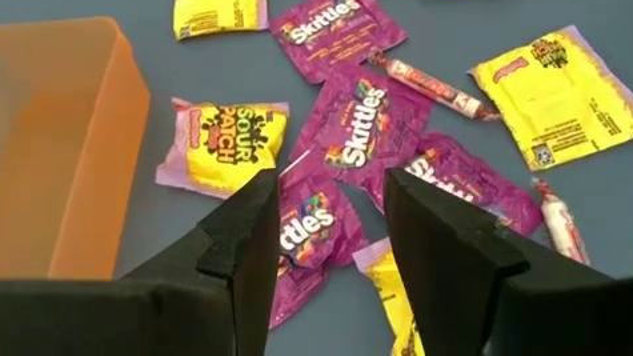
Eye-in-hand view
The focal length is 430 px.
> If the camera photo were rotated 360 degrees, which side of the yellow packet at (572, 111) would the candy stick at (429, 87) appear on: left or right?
Left
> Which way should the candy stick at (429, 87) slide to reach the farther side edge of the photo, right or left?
Left
